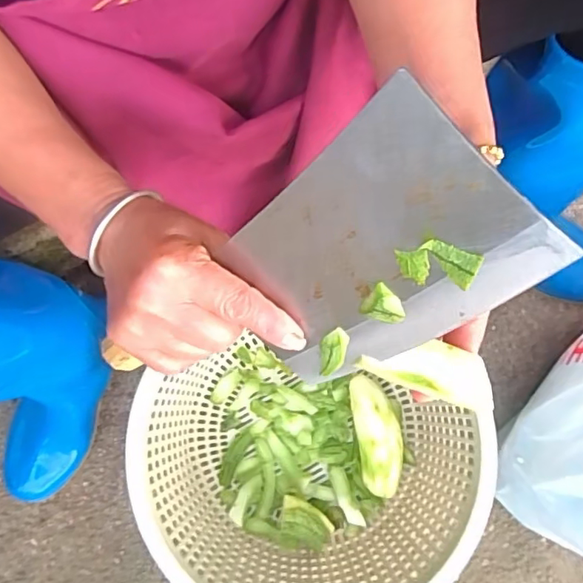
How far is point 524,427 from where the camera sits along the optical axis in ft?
1.67

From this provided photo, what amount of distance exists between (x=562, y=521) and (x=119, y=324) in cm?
43.9

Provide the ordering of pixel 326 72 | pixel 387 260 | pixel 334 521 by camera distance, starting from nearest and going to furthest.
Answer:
1. pixel 387 260
2. pixel 326 72
3. pixel 334 521

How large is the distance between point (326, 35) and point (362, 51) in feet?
0.09

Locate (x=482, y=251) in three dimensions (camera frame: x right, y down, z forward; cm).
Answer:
(7.9, -1.7, 22.3)

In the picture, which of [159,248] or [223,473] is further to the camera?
[223,473]

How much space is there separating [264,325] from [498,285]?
0.381 ft

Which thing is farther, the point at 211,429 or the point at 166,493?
the point at 211,429

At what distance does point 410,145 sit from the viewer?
20.5 centimetres

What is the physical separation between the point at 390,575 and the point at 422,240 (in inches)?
15.56

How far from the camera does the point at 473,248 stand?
0.733 ft

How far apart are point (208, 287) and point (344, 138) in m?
0.10

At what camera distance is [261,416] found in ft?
1.95

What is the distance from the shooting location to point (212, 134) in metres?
0.36

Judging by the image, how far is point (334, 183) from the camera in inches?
8.88

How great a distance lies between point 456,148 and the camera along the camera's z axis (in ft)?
0.65

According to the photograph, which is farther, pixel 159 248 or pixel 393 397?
pixel 393 397

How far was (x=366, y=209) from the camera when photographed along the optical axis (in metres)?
0.23

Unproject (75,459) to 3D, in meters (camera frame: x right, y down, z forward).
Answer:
(-0.230, 0.179, 0.575)

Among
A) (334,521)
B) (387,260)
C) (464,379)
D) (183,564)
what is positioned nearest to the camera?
(387,260)

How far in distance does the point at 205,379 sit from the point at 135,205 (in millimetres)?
322

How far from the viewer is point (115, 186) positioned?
0.31 meters

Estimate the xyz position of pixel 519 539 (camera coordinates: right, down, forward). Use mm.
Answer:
(247, 269, 585)
